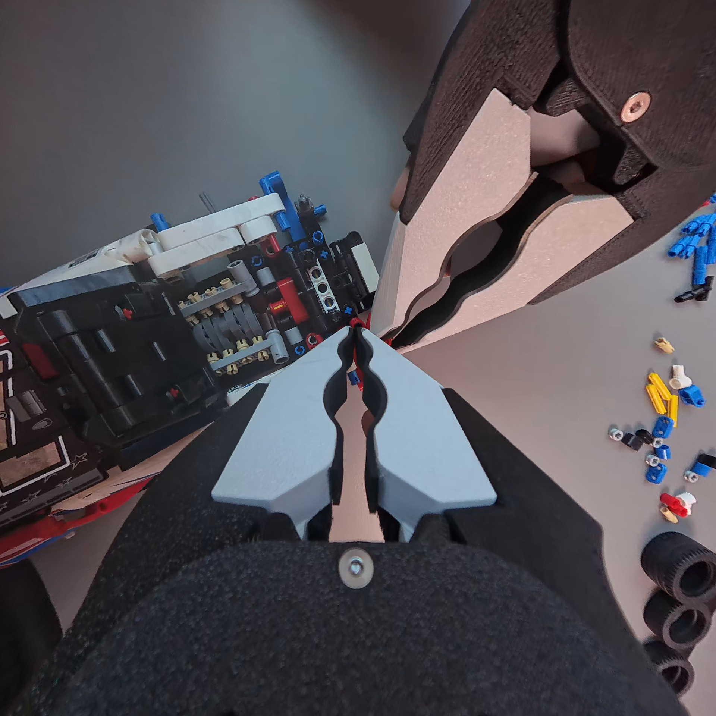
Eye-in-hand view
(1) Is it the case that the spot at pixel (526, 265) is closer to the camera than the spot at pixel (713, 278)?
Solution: Yes
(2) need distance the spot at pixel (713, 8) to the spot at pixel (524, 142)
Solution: The vector from the spot at pixel (713, 8) to the spot at pixel (524, 142) has a length of 38 mm.
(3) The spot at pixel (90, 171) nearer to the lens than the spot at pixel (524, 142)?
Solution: No
